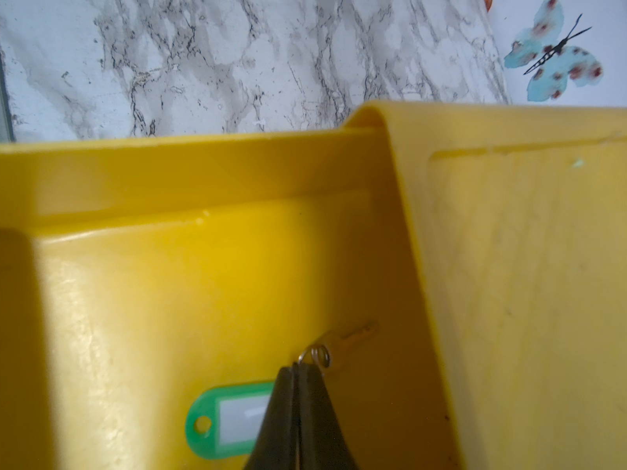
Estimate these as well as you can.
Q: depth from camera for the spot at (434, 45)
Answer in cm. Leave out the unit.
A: 43.3
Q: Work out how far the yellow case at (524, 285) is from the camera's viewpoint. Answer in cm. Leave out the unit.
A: 7.5
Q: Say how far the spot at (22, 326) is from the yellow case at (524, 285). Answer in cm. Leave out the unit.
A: 15.6
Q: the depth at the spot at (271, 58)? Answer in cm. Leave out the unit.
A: 30.0
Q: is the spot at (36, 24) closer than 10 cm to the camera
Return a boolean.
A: false
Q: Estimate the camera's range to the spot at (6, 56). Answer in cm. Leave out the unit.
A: 19.2
